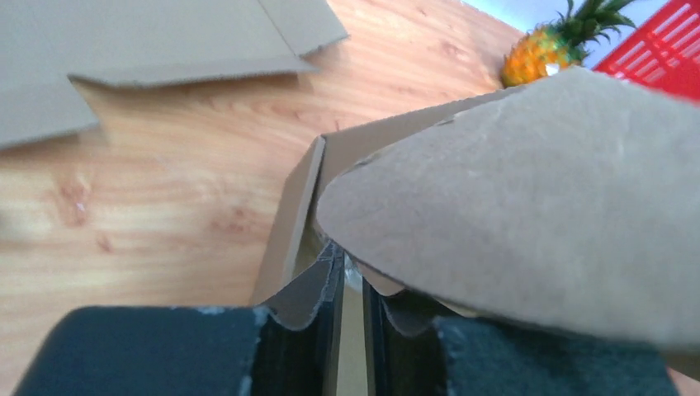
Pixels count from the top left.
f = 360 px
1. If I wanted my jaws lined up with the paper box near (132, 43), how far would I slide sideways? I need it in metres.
Something like 0.162 metres to the left.
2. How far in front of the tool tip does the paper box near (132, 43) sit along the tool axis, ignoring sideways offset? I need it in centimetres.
About 17.0 centimetres.
